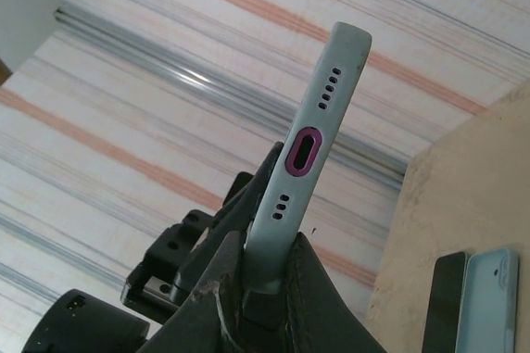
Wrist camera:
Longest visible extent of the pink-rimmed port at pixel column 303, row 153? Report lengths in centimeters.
1.2 cm
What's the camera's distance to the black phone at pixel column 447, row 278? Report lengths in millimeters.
482 mm
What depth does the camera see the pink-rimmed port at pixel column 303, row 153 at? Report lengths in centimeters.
8.8 cm
